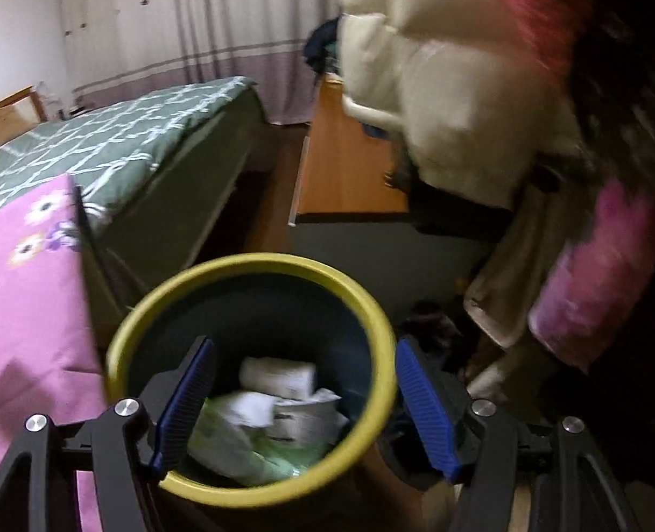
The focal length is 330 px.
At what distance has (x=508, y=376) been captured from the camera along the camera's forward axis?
311 mm

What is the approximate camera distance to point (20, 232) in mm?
288

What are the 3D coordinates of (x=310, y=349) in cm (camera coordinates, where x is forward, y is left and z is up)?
(34.7, 1.8, -8.9)

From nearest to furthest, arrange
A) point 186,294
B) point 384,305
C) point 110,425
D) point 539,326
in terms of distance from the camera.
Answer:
1. point 110,425
2. point 539,326
3. point 186,294
4. point 384,305

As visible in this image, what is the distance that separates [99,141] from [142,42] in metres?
1.871

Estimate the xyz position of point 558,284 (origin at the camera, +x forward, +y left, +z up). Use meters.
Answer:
(0.195, -0.166, -0.014)

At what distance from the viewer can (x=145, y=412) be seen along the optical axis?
6.8 centimetres

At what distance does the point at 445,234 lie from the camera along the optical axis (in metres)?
0.407

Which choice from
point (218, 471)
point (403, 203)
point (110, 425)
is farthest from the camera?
point (403, 203)

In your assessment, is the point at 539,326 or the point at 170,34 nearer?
the point at 539,326

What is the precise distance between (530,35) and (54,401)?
14.44 inches

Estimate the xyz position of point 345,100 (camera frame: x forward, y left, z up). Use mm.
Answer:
(378, -25, 207)

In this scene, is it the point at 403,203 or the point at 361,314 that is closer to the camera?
the point at 361,314

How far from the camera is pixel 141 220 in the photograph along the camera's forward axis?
0.791 m

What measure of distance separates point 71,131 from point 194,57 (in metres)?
1.338

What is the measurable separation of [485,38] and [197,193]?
43.95 inches

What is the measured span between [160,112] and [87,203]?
3.084 feet

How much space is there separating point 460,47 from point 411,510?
884 mm

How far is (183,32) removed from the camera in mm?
2147

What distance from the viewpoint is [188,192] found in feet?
3.432

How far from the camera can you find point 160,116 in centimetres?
128.0

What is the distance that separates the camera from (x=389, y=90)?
0.959ft
